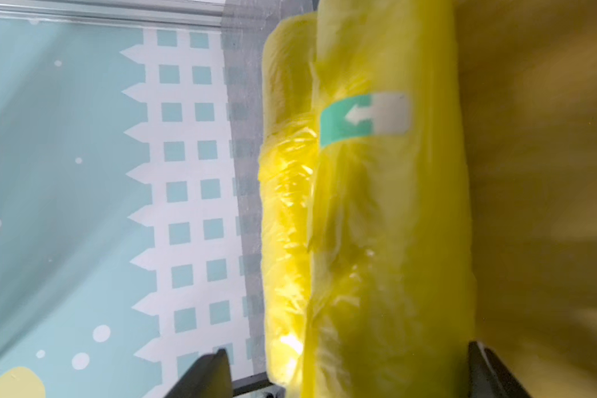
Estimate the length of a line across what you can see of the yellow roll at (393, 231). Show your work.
Real size ≈ 4.2 cm
Edge pixels: (309, 231), (471, 231)
Size in the image = 471 - 309 = 162 px
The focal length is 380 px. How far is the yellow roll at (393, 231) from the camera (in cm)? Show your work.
Distance from the camera = focal length * real size / size in the image = 380 * 4.2 / 162 = 9.9 cm
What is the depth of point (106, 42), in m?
0.598
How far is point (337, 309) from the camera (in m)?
0.092
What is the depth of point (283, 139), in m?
0.140
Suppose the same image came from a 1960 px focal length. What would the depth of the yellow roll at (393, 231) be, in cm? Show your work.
Distance from the camera = focal length * real size / size in the image = 1960 * 4.2 / 162 = 50.8 cm
